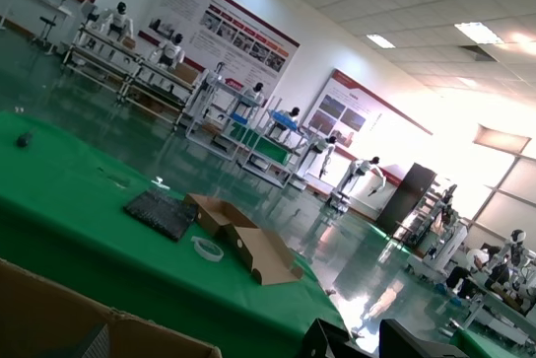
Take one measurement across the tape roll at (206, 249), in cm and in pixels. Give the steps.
Actual span ≈ 8.5 cm
Opposite edges: (194, 243), (222, 257)
Span in pixels = √((222 - 194)² + (257 - 243)²) = 31 px
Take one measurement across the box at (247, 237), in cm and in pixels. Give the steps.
Actual span ≈ 40.9 cm
Opposite edges: (205, 196), (291, 281)
Span in pixels = √((291 - 205)² + (281 - 196)²) = 121 px
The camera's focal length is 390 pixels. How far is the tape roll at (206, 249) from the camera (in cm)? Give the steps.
Distance = focal length × actual span / span in pixels = 390 × 8.5 / 31 = 106.9 cm
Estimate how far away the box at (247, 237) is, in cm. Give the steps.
Distance = focal length × actual span / span in pixels = 390 × 40.9 / 121 = 131.8 cm
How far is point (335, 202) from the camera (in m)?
7.721
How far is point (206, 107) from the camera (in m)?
6.920
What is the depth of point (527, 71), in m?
5.541
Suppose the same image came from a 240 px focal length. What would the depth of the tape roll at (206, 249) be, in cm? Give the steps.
Distance = focal length × actual span / span in pixels = 240 × 8.5 / 31 = 65.8 cm
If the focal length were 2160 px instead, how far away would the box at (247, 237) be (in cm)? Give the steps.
Distance = focal length × actual span / span in pixels = 2160 × 40.9 / 121 = 730.1 cm
